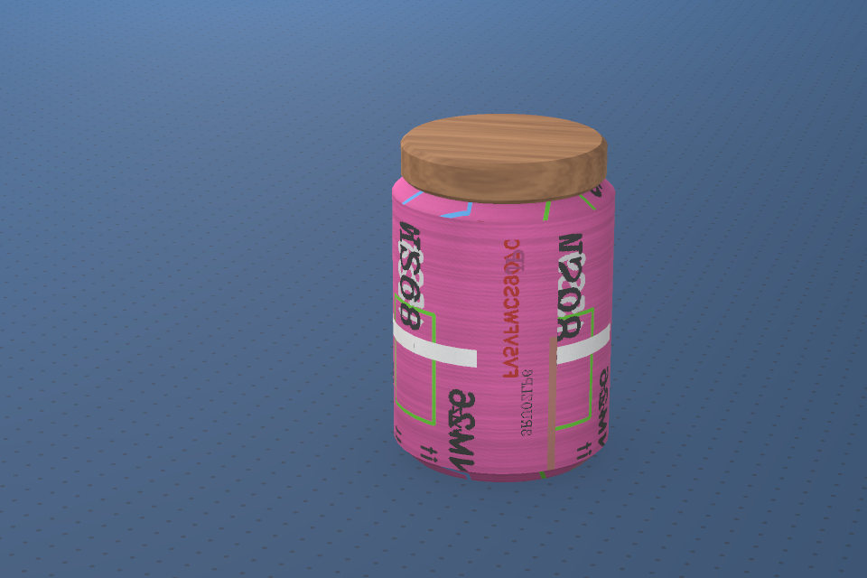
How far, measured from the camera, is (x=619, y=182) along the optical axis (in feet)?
3.816

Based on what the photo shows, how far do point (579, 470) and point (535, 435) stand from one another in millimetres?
31

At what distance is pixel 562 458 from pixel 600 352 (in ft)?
0.136

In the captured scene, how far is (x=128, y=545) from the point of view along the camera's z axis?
73.0cm

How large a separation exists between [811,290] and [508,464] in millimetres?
271

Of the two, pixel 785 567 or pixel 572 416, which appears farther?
pixel 572 416

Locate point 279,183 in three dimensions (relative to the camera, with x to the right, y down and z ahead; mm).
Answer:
(-85, -58, 1162)

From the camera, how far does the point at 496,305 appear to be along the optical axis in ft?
2.467

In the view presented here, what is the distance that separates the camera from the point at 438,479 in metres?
0.783

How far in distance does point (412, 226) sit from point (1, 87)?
68.7cm

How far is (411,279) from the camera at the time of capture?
2.518 ft

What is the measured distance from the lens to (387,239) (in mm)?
1064

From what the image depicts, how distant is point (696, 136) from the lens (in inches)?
49.51

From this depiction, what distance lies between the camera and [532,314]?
754 millimetres

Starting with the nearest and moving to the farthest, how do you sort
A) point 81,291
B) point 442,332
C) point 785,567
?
point 785,567, point 442,332, point 81,291

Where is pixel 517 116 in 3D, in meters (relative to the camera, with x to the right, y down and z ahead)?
(0.032, -0.066, 0.805)

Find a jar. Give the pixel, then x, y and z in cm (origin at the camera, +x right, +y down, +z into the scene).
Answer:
[502, 295], at (2.5, 0.2, 75.1)

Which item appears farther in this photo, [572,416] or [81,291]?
[81,291]
